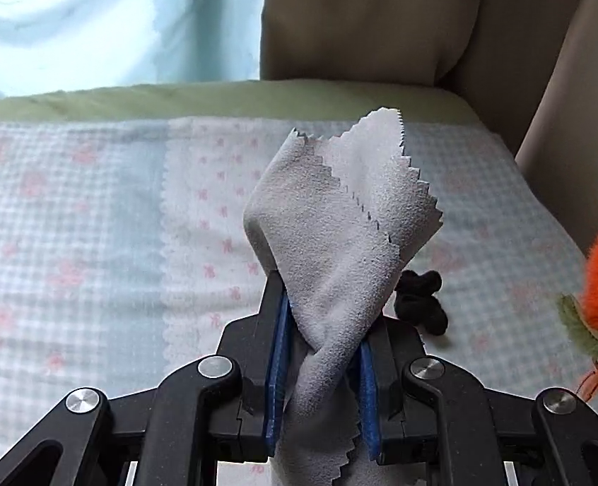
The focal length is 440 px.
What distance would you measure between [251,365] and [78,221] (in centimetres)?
48.3

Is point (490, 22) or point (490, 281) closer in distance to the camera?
point (490, 281)

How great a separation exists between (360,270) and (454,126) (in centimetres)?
64.8

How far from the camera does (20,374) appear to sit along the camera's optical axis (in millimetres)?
368

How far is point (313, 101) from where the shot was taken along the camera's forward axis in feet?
2.235

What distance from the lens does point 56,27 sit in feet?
2.397

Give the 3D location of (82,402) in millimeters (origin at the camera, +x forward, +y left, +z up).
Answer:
(73, 41, -32)

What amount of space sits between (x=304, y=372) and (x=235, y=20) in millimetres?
862

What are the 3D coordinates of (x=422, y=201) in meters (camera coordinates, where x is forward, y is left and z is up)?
(0.097, -0.028, 0.009)

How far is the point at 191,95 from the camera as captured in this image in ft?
2.184

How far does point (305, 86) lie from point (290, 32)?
98 millimetres

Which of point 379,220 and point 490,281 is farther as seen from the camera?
point 490,281

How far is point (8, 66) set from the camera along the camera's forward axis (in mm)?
768

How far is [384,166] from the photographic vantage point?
102 millimetres

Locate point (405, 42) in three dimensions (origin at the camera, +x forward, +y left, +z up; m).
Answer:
(0.661, -0.179, 0.334)

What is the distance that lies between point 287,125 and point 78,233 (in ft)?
1.098

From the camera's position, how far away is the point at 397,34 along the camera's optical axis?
0.651m

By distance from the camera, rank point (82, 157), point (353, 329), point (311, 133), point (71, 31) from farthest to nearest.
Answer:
point (71, 31) → point (311, 133) → point (82, 157) → point (353, 329)

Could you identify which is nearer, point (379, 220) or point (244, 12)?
point (379, 220)

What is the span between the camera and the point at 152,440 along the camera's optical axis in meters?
0.065

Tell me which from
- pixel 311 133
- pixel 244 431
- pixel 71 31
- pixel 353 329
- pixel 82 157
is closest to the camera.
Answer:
pixel 244 431

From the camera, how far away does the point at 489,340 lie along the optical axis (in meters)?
0.437
